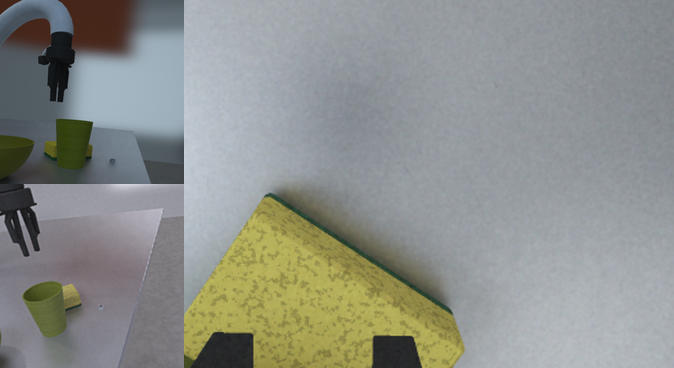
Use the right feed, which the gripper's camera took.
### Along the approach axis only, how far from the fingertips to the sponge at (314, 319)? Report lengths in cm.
11.0 centimeters along the approach axis.

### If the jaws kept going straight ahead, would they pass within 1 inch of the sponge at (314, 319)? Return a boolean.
false

